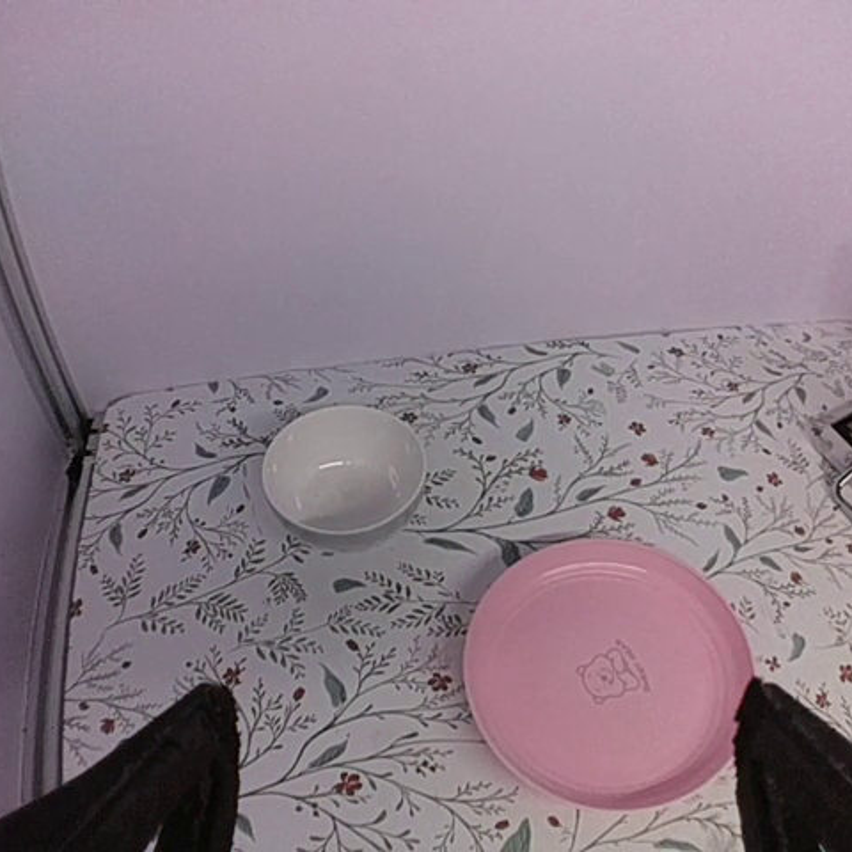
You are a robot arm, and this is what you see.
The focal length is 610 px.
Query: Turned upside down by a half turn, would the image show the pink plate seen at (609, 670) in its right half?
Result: no
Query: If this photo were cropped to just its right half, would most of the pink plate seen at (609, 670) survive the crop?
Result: yes
